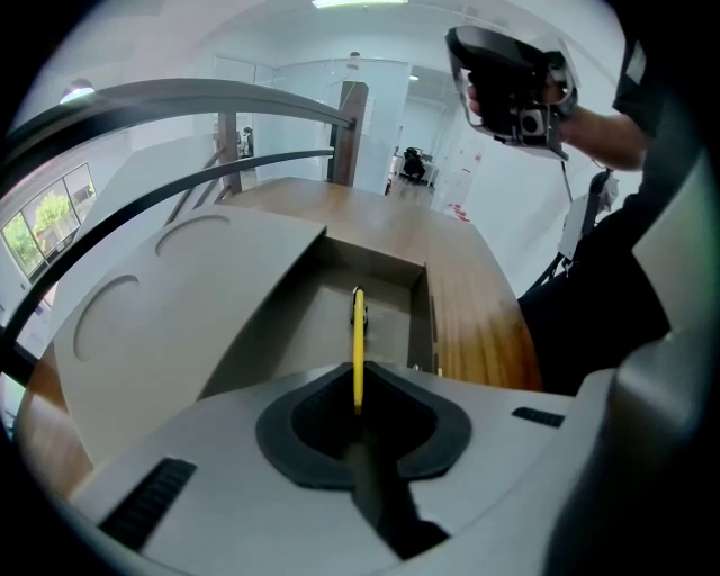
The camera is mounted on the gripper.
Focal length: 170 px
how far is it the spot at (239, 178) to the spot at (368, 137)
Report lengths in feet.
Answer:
7.0 ft
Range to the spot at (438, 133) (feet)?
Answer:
12.9 ft
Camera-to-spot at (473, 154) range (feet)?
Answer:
5.0 ft
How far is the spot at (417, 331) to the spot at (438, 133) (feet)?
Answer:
21.3 ft
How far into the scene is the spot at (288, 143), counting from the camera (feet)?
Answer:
8.1 ft
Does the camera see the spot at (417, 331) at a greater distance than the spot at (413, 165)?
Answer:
No
